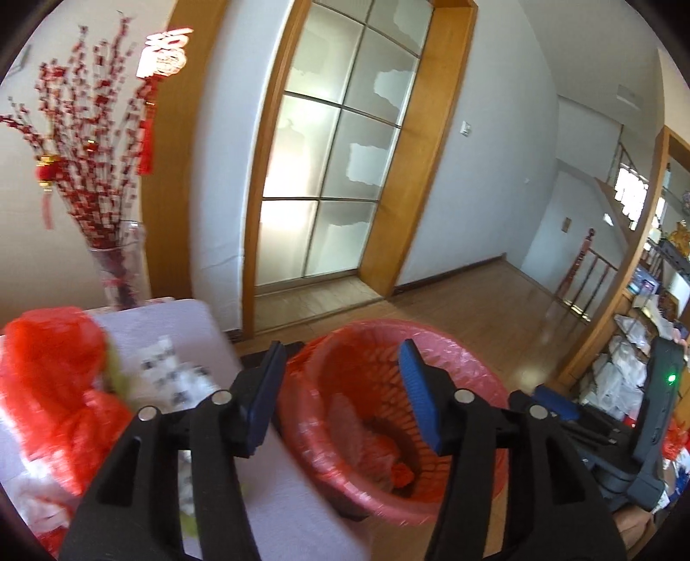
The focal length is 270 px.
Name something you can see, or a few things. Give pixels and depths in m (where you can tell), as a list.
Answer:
- table (181,319): 0.295 m
- bin (467,357): 0.353 m
- large red bag (51,380)

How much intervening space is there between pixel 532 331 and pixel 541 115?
97.33 inches

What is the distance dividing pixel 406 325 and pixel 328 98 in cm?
115.4

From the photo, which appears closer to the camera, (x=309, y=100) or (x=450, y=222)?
(x=309, y=100)

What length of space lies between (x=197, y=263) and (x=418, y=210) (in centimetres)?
116.7

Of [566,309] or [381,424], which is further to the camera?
[566,309]

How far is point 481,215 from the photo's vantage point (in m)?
2.091

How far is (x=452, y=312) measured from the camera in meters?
1.827

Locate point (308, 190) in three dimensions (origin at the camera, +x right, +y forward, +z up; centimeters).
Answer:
(-17.5, 128.9, 47.0)

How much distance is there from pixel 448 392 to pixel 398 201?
1547 millimetres

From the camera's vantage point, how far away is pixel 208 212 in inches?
29.70

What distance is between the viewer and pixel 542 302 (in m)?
2.581

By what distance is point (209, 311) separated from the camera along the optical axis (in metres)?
0.327

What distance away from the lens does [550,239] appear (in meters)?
3.658

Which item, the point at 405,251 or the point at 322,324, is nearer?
the point at 322,324

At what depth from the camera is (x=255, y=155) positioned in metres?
0.735

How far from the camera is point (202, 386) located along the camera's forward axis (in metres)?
0.153

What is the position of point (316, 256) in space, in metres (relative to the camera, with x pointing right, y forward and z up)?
(-0.159, 1.583, 0.155)
